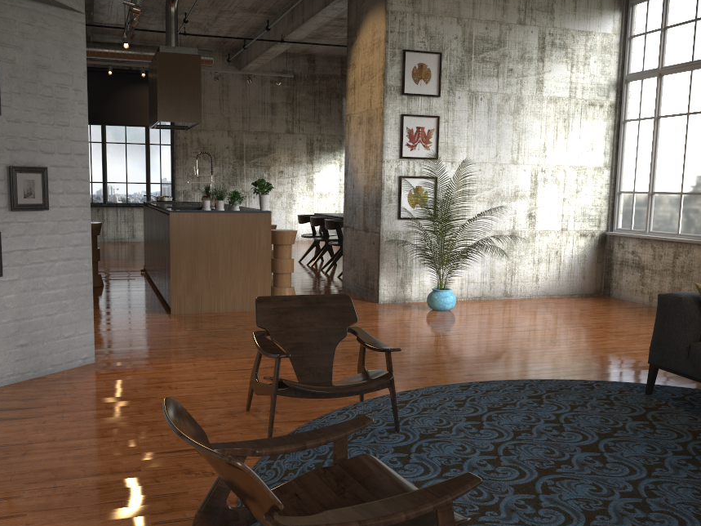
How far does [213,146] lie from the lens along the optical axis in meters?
19.9

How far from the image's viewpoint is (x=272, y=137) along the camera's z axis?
67.1 ft

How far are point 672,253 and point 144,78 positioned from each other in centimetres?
1425

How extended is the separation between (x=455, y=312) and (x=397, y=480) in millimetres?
6455

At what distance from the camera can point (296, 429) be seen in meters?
4.68

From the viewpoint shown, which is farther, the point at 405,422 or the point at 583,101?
the point at 583,101

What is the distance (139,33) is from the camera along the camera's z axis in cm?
1817

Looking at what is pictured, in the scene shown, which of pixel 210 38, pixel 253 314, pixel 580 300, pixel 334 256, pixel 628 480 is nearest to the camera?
pixel 628 480

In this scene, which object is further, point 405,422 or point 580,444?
point 405,422

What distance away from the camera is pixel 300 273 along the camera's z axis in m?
13.2

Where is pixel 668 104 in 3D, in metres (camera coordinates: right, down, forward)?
(4.32, -2.15, 9.99)

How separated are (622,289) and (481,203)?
8.29 feet

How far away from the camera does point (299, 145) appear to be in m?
20.7

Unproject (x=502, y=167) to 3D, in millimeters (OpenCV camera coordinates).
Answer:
(2145, -1342, 10328)

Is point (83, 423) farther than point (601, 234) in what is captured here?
No

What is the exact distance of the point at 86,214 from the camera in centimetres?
614

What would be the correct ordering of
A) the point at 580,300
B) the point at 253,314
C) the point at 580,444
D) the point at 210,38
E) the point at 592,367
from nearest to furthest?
the point at 580,444 < the point at 592,367 < the point at 253,314 < the point at 580,300 < the point at 210,38

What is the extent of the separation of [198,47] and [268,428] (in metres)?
16.9

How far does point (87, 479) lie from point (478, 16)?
324 inches

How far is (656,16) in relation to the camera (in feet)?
33.5

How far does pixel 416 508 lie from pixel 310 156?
1899 centimetres

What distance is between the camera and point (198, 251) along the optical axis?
877 cm

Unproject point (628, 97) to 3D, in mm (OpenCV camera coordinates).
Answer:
(4053, -2404, 10712)
